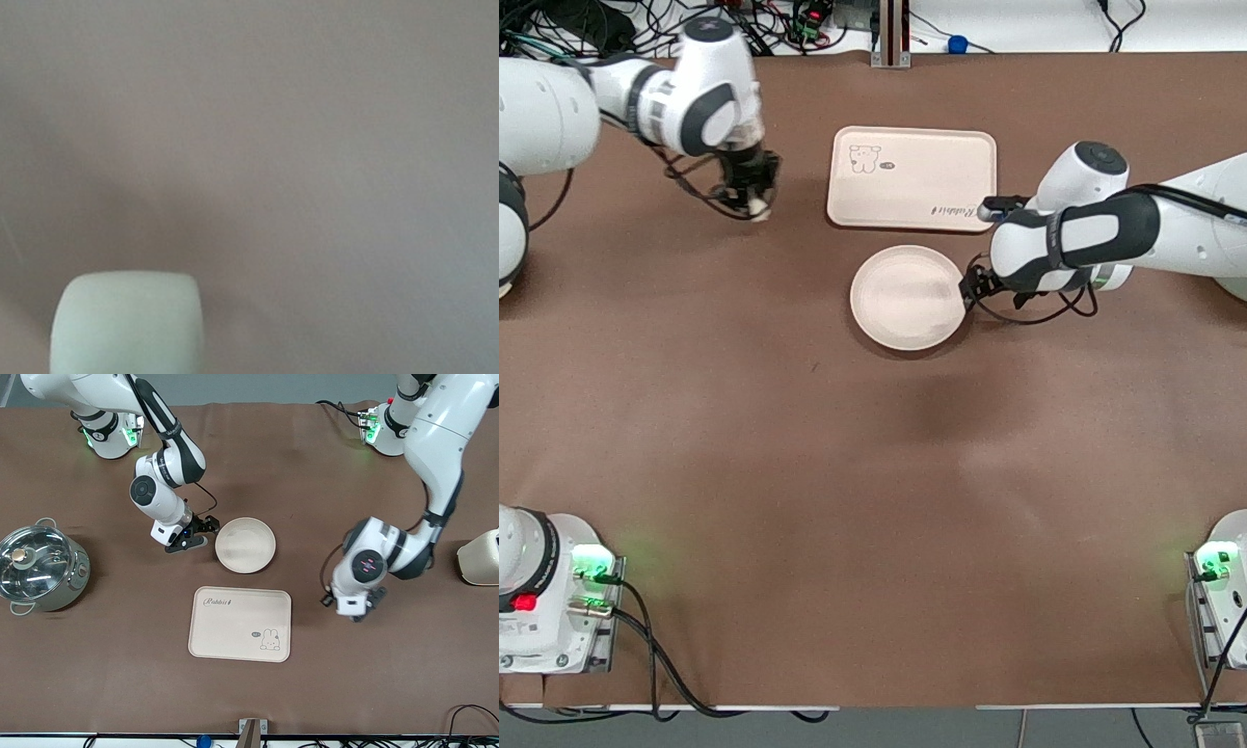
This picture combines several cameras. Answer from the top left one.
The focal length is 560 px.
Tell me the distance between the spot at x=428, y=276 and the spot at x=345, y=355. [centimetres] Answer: 3.8 centimetres
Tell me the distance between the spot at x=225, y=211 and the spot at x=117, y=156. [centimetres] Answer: 4.0 centimetres
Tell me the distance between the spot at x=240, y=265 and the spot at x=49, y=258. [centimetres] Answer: 6.5 centimetres
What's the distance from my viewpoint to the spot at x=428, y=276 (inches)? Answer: 7.6 inches
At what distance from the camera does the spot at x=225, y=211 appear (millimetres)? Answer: 184 millimetres
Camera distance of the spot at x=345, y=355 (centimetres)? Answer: 19.5 centimetres
